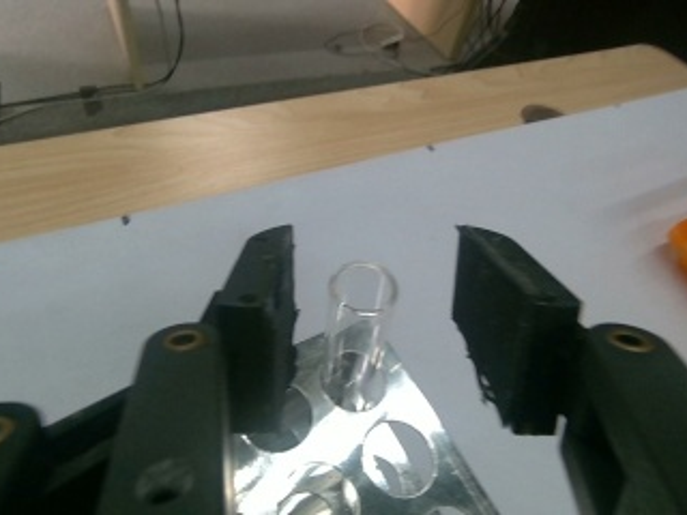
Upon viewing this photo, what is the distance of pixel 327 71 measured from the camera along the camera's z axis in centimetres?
163.8

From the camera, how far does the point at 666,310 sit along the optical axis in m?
0.267

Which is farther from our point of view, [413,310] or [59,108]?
[59,108]

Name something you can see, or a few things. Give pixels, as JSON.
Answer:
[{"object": "clear glass test tube", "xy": [361, 335]}]

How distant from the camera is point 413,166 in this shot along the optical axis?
0.308m

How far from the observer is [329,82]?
1.594 meters

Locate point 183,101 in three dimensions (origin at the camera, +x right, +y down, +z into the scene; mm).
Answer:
(-490, -476, 1406)

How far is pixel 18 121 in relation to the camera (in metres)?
1.247

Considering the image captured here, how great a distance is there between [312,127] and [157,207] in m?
0.132

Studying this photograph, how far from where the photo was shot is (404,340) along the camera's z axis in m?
0.225

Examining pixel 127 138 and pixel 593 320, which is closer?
pixel 593 320

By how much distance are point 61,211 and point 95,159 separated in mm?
47

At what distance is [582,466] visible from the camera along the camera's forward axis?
7.1 cm

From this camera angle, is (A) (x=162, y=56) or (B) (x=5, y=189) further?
(A) (x=162, y=56)

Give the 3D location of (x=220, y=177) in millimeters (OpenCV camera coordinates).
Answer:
(-81, -52, 301)

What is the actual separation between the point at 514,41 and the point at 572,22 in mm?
170

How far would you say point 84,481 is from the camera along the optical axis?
0.202 ft

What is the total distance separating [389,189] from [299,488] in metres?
0.209
